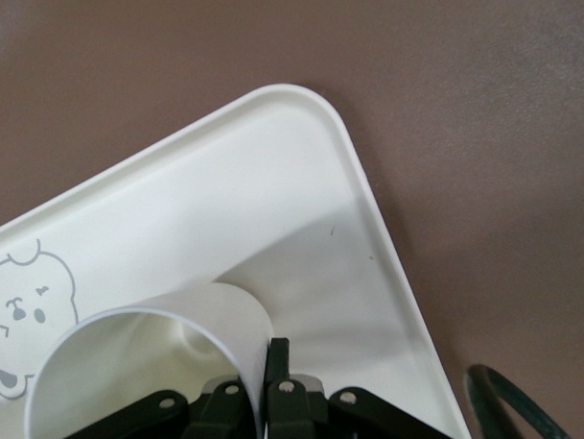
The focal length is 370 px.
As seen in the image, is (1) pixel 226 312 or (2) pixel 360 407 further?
(1) pixel 226 312

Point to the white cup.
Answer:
(166, 354)

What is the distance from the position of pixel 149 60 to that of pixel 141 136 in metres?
0.041

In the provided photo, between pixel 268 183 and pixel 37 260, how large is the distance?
0.521 feet

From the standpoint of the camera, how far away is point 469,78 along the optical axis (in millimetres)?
165

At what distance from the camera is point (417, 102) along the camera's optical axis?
17.1 cm

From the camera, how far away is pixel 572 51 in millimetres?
155

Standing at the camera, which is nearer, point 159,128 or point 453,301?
point 453,301

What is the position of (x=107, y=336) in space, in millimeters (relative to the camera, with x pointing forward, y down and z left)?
(158, 50, 79)

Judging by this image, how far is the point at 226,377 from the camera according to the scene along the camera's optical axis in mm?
126

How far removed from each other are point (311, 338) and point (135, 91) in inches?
6.44

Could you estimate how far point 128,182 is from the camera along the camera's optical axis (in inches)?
8.13

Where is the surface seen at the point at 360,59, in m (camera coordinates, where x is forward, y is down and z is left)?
(0.175, -0.075, -0.032)

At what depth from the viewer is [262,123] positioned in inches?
7.26

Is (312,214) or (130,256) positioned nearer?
(312,214)

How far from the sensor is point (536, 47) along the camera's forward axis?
0.157m

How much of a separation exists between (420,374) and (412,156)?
106 millimetres

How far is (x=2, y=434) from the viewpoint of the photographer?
0.255 m
